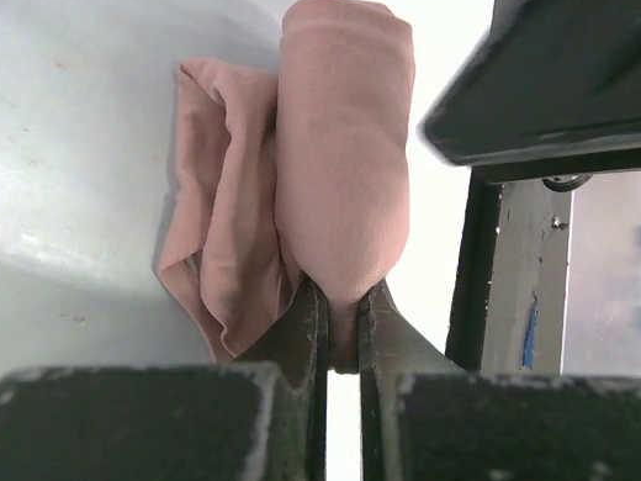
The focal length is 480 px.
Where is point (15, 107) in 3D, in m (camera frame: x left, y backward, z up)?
(0.063, -0.102, 0.028)

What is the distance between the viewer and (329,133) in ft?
0.383

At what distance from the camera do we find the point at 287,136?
122mm

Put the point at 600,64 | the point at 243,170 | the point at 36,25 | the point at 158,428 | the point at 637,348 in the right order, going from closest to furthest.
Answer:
1. the point at 158,428
2. the point at 600,64
3. the point at 36,25
4. the point at 243,170
5. the point at 637,348

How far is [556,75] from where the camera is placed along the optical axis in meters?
0.088

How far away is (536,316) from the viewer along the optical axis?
0.992 feet

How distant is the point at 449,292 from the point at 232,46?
150mm

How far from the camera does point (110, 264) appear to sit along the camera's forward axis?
0.115 metres

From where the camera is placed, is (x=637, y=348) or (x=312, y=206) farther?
(x=637, y=348)

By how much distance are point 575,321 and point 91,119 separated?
14.50 inches

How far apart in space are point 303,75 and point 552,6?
58mm

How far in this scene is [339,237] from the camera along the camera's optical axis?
11.6 cm

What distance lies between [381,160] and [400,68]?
2.6cm

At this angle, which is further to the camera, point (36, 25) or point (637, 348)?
point (637, 348)

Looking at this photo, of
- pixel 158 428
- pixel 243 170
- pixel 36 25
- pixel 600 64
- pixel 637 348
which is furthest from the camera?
pixel 637 348

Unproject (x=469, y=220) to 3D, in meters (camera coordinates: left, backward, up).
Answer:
(-0.087, -0.277, 0.012)

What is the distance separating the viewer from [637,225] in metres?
0.573

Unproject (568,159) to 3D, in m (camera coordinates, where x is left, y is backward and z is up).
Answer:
(-0.061, -0.114, 0.020)

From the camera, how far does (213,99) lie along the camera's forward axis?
13.5 centimetres

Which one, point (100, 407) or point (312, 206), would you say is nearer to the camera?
point (100, 407)

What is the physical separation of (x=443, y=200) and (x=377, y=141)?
0.393 feet

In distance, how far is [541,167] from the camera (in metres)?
0.119

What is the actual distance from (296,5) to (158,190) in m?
0.058
